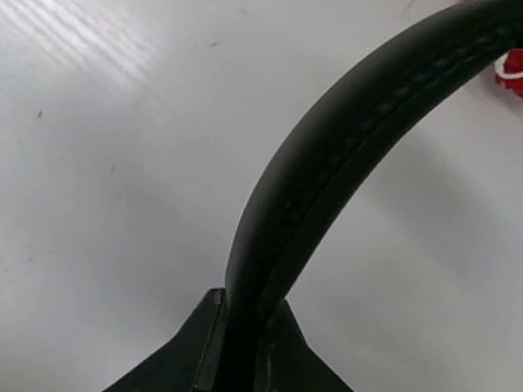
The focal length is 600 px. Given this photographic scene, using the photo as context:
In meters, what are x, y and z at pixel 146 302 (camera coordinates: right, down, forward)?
(-0.074, 0.070, 0.384)

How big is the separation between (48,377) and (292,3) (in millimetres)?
281

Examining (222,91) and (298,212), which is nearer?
(298,212)

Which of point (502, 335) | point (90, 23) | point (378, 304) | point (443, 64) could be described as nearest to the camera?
point (443, 64)

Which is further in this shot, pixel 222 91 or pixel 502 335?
pixel 502 335

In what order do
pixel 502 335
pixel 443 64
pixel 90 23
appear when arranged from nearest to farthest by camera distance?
1. pixel 443 64
2. pixel 90 23
3. pixel 502 335

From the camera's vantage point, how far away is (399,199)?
0.420 metres

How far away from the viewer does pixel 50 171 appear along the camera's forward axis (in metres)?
0.354

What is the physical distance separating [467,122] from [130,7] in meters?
0.239

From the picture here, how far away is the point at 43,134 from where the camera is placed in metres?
0.349

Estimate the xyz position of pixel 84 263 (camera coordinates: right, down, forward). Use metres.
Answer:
(-0.109, 0.042, 0.369)

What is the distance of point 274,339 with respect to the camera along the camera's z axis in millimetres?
105

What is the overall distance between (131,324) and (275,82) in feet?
0.591

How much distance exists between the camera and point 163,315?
0.388 meters

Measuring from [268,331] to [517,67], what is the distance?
1.024 ft

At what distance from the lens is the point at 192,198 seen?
1.246 ft

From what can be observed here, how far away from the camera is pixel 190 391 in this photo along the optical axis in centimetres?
8.2

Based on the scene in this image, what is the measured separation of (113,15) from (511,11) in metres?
0.287

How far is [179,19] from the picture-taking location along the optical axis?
1.177 ft

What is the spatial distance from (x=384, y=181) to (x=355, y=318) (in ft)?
0.331

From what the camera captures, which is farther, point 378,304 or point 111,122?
point 378,304

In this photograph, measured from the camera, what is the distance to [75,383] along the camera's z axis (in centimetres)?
38.1

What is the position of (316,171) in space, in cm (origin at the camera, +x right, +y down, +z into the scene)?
(0.9, -0.4, 10.0)
